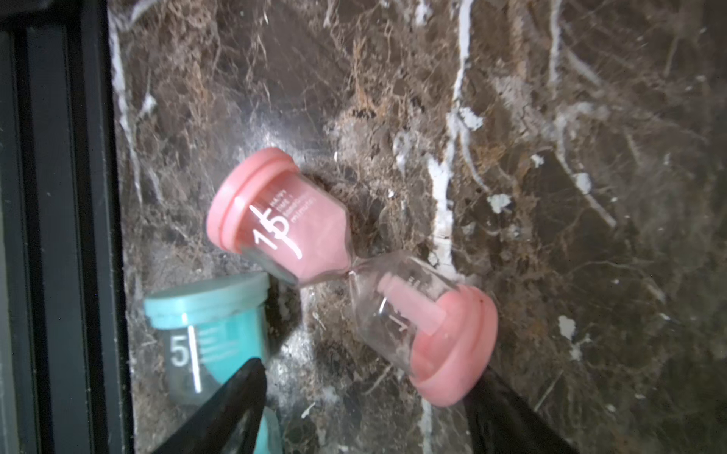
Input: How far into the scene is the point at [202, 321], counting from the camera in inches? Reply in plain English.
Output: From the look of it, the point at [202, 321] is 3.5 inches from the camera.
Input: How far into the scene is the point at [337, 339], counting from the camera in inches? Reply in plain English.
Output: From the look of it, the point at [337, 339] is 4.9 inches from the camera.
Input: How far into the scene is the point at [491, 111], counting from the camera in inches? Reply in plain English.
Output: From the look of it, the point at [491, 111] is 4.8 inches from the camera.
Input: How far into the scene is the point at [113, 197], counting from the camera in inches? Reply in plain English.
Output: From the look of it, the point at [113, 197] is 5.2 inches from the camera.
